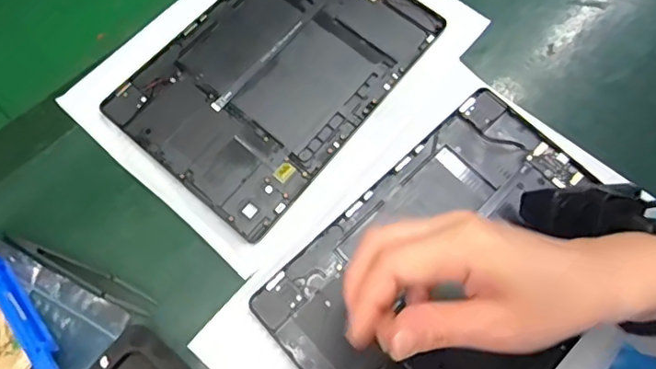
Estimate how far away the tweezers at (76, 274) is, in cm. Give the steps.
Edge pixels: (6, 233), (154, 311)
Physical size across the view ~ 10.8 cm
Size in pixels = sqrt((154 - 6)**2 + (311 - 233)**2) = 167 px
Focal length ~ 540 px
Distance = focal length * physical size / size in pixels = 540 * 10.8 / 167 = 34.9 cm
